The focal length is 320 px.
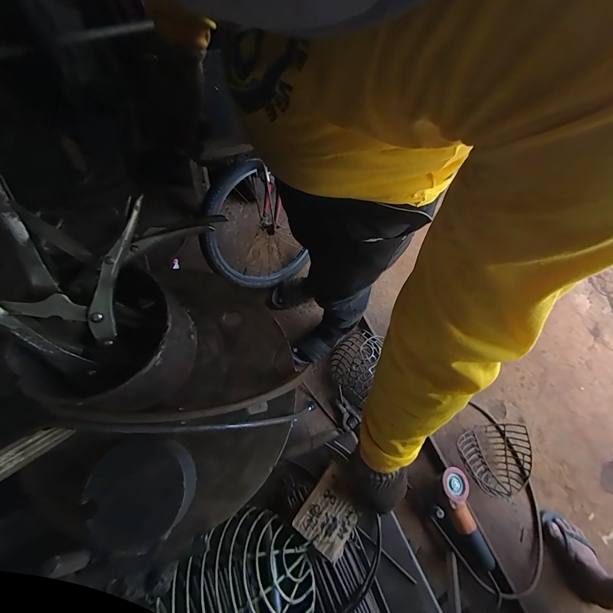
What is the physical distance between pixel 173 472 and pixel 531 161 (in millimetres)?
283

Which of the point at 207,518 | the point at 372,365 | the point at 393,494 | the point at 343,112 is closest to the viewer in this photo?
the point at 343,112

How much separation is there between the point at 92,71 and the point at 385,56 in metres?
1.112

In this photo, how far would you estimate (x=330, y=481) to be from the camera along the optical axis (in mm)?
538

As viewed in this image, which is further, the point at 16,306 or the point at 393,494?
the point at 393,494

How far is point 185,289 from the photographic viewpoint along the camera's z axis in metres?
0.325

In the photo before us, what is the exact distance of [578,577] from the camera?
37.54 inches

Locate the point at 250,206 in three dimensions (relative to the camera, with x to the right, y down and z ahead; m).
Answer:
(-0.247, -0.441, 1.403)

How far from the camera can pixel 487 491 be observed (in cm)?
99.2

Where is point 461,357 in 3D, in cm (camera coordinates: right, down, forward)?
(12.2, 4.0, 24.9)

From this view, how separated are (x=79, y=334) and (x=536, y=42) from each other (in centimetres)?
31.2

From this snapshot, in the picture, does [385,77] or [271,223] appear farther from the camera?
[271,223]

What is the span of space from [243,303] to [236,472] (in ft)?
0.511

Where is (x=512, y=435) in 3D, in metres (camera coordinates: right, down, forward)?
(0.688, 0.431, 1.059)

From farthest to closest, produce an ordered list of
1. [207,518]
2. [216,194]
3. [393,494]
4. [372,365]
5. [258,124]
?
[372,365]
[216,194]
[393,494]
[258,124]
[207,518]

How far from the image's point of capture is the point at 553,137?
4.83 inches

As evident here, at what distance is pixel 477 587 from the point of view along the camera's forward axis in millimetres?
879

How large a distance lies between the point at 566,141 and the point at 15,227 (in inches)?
12.27

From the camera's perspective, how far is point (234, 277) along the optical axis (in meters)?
1.116

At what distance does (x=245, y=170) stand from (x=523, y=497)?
1.347 m

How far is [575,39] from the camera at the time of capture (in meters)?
0.105

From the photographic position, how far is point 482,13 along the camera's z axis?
121mm
